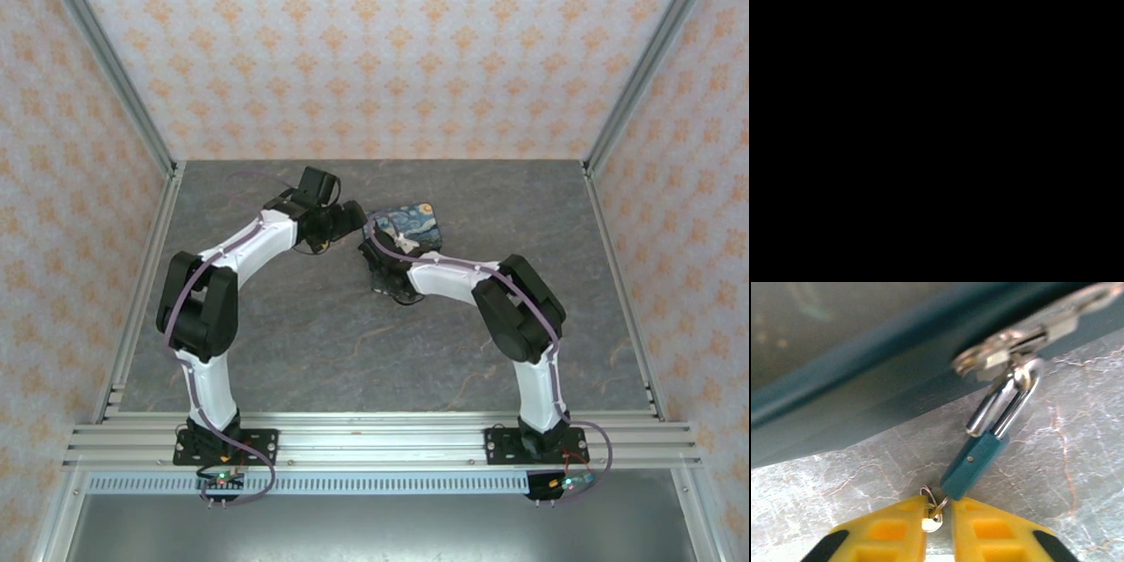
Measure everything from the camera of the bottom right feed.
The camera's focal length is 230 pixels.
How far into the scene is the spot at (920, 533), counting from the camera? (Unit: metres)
0.064 metres
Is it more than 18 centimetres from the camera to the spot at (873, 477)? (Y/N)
N
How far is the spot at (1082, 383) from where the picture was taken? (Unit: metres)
0.086 metres
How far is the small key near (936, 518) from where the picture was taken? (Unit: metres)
0.096 metres
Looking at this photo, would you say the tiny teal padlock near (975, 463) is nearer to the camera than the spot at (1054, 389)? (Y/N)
Y
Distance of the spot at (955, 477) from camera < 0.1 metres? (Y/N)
Y
